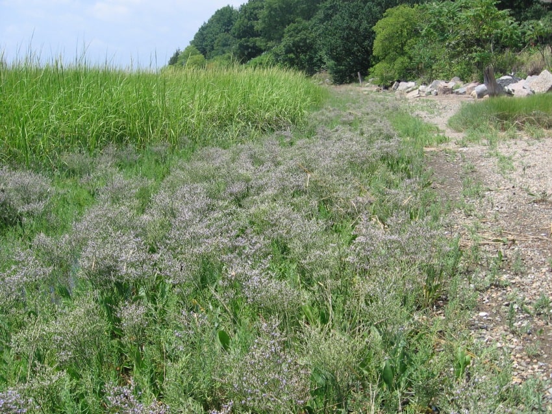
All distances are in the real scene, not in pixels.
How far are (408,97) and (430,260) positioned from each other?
16742mm

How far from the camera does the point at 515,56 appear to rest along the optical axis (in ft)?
58.5

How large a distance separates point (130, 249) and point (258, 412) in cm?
154

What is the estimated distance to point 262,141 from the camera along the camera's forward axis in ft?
22.1

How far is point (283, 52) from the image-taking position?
44812 mm

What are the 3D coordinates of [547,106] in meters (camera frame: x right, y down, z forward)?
(5.00, -1.84, 7.80)

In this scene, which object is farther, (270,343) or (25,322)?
(25,322)

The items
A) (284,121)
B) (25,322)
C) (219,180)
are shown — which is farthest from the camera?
(284,121)

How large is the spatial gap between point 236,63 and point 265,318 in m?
9.97

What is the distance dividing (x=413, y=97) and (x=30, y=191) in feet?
53.3

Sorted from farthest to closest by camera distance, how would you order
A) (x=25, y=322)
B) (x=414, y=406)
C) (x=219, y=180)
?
(x=219, y=180) > (x=25, y=322) > (x=414, y=406)

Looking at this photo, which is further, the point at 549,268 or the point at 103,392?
the point at 549,268

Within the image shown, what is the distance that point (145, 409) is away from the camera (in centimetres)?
155

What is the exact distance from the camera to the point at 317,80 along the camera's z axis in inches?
632

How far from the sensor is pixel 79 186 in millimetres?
4762

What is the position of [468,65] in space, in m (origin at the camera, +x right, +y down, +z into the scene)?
(7.21, -5.29, 15.89)

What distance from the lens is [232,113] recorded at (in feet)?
26.1

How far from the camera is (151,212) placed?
3.65m

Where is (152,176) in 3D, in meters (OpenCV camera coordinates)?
(-1.49, -0.37, 5.10)

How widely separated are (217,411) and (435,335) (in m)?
1.09

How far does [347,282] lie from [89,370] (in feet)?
4.47

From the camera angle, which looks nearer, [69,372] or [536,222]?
[69,372]

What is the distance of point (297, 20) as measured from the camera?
5581 cm
